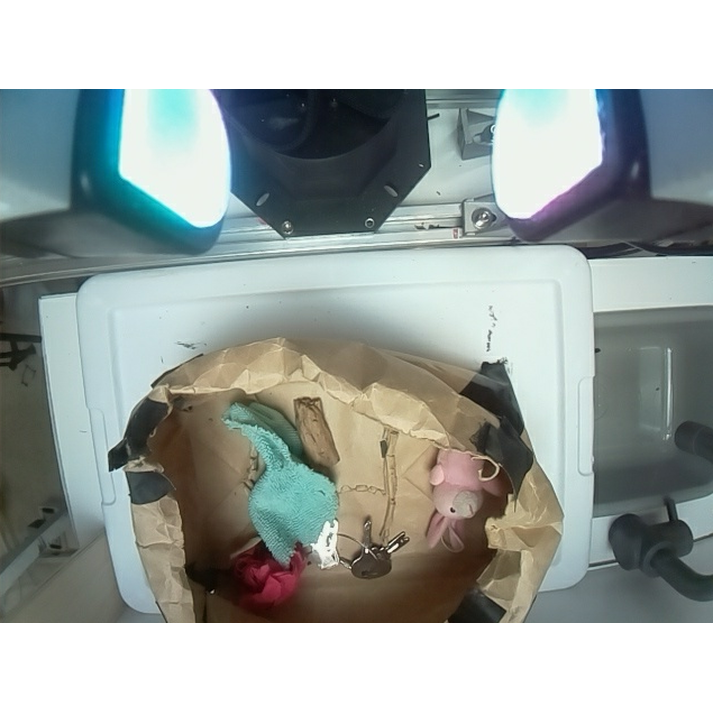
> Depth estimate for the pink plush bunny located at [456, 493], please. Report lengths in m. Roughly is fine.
0.27m.
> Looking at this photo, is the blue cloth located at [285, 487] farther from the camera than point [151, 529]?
Yes.
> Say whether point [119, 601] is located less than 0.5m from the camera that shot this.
Yes.
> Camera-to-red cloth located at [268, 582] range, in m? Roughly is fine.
0.26m.
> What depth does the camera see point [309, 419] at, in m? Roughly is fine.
0.29m.
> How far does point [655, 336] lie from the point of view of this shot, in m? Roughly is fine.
0.30m.
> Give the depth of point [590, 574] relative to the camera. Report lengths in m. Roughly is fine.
0.31m.
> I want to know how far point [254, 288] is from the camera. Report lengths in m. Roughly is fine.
0.29m.
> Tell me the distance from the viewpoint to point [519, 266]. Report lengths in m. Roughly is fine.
0.28m.
